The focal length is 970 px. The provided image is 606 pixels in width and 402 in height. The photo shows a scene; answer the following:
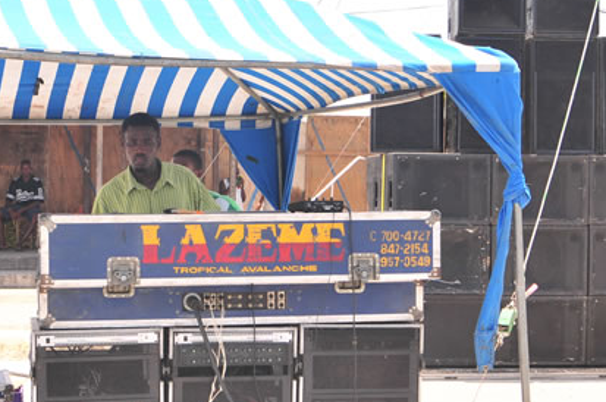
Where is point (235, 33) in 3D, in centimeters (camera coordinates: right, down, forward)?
(-33, -82, 477)

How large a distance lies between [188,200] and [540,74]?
4.70m

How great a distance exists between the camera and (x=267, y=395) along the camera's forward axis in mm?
5025

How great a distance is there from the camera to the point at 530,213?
9.52 meters

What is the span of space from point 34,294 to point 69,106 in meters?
7.07

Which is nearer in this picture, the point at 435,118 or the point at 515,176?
the point at 515,176

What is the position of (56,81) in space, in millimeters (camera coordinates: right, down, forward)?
(-1779, -866, 6914)

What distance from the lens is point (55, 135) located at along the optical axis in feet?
59.2

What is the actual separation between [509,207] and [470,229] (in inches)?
151

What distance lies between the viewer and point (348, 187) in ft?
67.4

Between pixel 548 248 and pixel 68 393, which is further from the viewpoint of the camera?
pixel 548 248

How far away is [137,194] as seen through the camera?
612 centimetres

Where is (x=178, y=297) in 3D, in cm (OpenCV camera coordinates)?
(-64, 49, 494)

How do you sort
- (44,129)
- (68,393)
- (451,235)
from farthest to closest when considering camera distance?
(44,129) → (451,235) → (68,393)

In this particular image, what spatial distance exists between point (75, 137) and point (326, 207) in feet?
45.4

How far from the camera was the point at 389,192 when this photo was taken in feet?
30.1

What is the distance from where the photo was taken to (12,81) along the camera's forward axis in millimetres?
6754

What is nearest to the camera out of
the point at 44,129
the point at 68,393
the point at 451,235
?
the point at 68,393

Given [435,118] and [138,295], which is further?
[435,118]

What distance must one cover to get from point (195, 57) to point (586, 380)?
6291mm

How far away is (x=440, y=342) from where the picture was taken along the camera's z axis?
29.9 feet

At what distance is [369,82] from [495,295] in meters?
1.72

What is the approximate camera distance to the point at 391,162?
915cm
